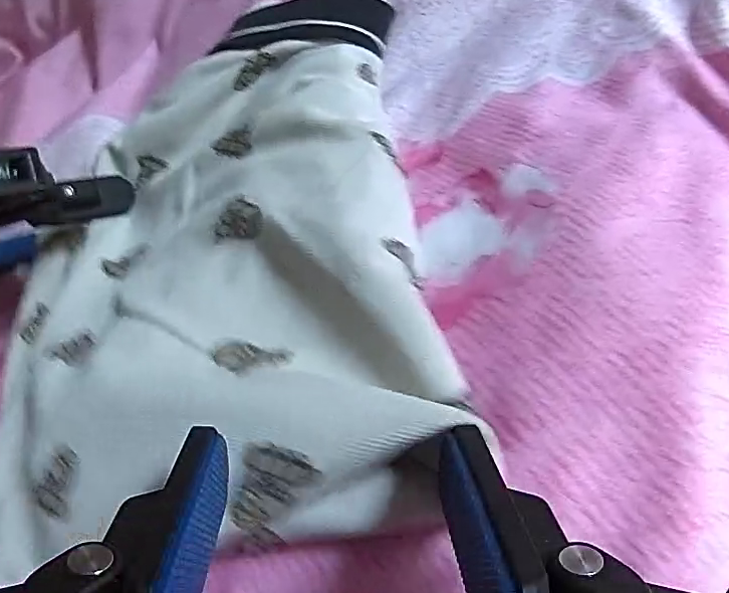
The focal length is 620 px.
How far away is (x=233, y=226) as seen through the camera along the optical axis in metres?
0.195

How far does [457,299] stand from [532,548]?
0.335 feet

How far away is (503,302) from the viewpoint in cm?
16.8

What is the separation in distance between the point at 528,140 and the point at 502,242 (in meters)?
0.055

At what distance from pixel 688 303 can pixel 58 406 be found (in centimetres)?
18.3

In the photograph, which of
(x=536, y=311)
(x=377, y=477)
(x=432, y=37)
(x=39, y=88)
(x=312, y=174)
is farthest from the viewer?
(x=39, y=88)

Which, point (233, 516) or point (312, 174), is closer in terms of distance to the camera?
point (233, 516)

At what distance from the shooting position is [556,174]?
0.195m

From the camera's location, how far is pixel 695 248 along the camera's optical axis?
0.156 m

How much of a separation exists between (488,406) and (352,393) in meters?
0.034

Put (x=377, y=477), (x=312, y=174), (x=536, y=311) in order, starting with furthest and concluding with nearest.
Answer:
(x=312, y=174) > (x=536, y=311) > (x=377, y=477)

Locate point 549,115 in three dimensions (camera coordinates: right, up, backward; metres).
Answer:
(0.072, 0.069, -0.222)

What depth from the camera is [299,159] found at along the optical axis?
0.664 feet

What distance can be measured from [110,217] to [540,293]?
0.171 metres

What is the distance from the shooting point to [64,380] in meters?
0.179

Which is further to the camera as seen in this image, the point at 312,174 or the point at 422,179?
the point at 422,179

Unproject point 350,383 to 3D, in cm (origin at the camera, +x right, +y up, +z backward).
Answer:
(-0.3, -2.1, -15.2)

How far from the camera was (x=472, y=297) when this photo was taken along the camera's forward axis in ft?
0.574

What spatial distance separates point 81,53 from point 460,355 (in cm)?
44.3

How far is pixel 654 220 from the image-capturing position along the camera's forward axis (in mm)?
167

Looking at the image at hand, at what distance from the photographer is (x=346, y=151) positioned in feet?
0.655

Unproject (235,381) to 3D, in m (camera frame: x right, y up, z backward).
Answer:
(-0.033, -0.022, -0.155)

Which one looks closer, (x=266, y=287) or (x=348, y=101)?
(x=266, y=287)
